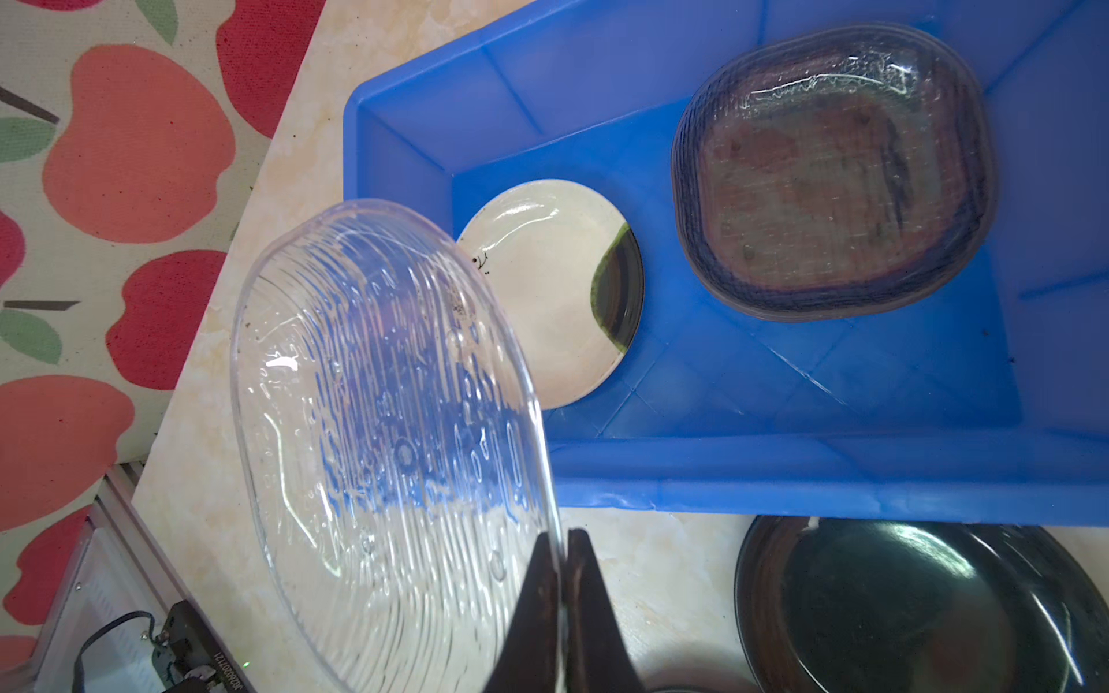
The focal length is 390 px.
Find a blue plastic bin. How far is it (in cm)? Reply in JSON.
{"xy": [933, 410], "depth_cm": 20.3}
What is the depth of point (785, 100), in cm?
21.9
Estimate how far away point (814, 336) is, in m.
0.226
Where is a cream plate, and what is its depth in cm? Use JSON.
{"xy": [549, 241], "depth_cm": 28.3}
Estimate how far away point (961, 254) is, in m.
0.181
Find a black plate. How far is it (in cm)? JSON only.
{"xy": [875, 607], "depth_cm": 20.3}
